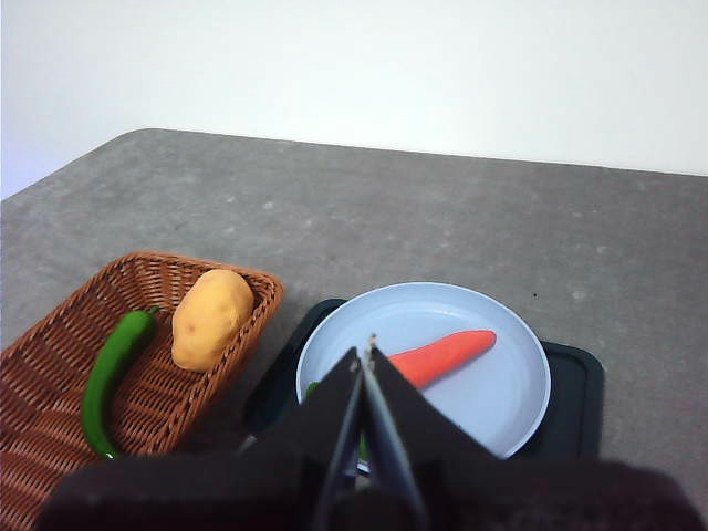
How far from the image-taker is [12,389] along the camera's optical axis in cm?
41.1

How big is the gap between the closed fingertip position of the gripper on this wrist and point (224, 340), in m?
0.32

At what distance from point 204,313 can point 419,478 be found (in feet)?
1.23

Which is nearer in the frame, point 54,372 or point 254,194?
point 54,372

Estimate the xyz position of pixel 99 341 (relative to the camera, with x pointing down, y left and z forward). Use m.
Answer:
(0.074, 0.251, 0.477)

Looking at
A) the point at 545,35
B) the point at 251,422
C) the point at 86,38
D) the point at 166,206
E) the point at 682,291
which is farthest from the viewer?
the point at 86,38

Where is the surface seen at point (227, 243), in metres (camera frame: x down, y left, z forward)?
(-0.025, 0.172, 0.632)

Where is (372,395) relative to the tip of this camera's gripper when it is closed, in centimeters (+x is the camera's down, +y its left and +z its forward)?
(-0.2, -0.1, -1.7)

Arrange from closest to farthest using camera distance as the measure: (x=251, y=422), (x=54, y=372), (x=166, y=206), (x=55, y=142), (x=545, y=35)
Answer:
1. (x=251, y=422)
2. (x=54, y=372)
3. (x=545, y=35)
4. (x=166, y=206)
5. (x=55, y=142)

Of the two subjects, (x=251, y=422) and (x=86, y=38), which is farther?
(x=86, y=38)

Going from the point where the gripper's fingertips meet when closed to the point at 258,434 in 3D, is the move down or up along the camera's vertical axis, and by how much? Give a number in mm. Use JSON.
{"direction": "down", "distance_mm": 107}

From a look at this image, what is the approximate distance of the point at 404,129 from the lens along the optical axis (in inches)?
30.63

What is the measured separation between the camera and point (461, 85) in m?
0.70

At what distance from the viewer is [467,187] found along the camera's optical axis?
0.68 m

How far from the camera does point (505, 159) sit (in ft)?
2.42

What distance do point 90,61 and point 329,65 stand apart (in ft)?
1.63

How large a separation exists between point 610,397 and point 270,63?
0.68 meters

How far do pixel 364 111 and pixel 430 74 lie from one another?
0.405ft

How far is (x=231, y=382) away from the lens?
42.5 cm

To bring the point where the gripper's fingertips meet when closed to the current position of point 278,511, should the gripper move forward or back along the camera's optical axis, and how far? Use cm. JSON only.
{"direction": "back", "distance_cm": 7.0}

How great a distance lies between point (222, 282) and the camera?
1.422 ft

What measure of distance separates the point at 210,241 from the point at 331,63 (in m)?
0.34

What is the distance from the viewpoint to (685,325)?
45.0 cm

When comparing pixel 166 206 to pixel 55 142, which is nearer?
pixel 166 206

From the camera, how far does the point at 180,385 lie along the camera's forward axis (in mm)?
439

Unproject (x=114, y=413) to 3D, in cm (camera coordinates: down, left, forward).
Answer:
(12.6, 20.9, 42.2)

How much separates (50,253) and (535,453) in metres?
0.62
